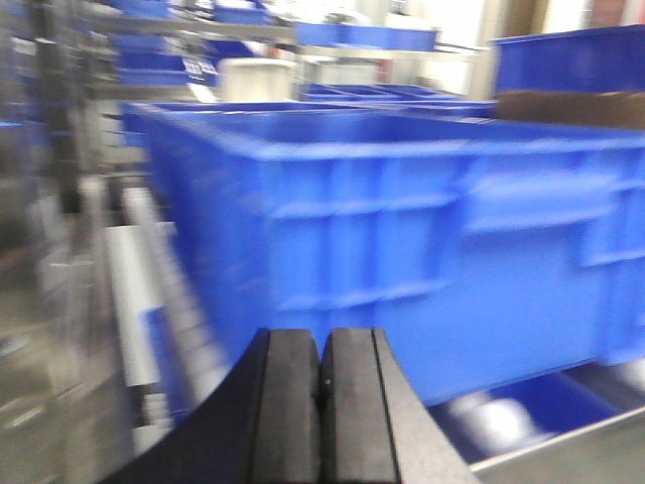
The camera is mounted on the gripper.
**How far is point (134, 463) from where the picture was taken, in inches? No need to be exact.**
3 inches

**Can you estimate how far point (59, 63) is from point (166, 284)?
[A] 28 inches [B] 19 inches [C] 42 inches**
[B] 19 inches

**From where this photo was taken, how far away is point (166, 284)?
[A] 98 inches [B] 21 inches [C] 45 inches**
[B] 21 inches

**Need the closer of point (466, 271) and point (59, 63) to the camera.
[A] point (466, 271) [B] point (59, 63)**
[A] point (466, 271)

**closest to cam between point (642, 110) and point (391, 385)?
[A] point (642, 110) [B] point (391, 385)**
[B] point (391, 385)

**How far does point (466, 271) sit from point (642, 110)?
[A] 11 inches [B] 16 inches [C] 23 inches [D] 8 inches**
[B] 16 inches

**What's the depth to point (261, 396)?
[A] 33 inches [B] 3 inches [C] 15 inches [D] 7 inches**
[B] 3 inches

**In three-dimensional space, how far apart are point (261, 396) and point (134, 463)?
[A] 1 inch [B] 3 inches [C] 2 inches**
[A] 1 inch

